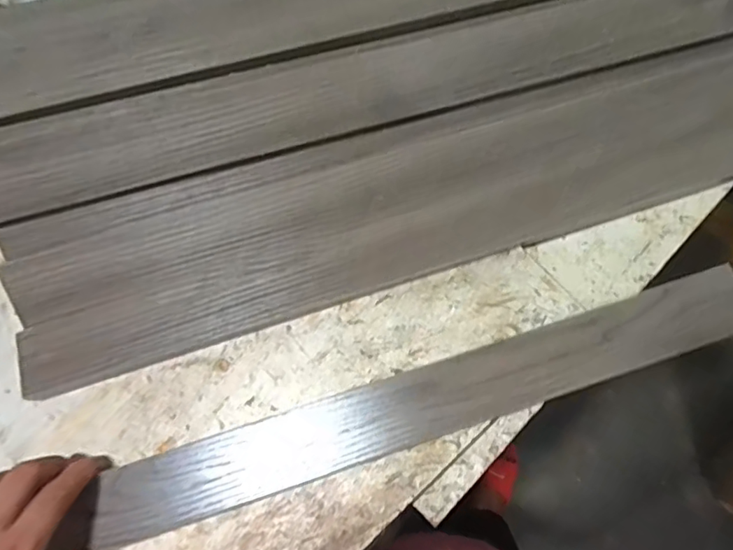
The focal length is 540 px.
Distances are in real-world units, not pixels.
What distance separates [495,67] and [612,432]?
1084 mm

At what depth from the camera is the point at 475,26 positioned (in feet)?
1.304

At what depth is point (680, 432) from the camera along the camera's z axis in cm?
117.9

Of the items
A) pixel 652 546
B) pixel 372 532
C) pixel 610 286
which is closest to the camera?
pixel 372 532

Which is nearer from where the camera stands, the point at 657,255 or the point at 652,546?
the point at 657,255

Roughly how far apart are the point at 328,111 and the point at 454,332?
0.631ft

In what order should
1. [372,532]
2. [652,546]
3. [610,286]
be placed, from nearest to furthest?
[372,532] < [610,286] < [652,546]

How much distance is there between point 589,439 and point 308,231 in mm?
1073

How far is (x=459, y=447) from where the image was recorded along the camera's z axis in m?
0.392

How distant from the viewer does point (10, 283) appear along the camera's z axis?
0.434 metres

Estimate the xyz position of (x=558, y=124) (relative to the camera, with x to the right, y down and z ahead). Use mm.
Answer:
(157, -122, 422)

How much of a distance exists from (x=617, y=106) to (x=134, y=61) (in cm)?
37.2

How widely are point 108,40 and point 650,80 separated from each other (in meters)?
0.419

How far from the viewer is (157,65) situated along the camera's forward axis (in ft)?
1.338

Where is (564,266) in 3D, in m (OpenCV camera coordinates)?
(0.165, -0.007, 0.433)

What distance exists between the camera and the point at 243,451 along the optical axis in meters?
0.398

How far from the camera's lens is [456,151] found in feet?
1.380

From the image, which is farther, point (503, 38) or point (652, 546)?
point (652, 546)

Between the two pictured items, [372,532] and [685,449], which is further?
[685,449]

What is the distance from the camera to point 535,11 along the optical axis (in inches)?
15.78

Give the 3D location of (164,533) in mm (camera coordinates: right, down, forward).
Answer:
(-136, 178, 399)

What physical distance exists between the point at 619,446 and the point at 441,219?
1.052 meters

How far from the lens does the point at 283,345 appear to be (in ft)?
1.404
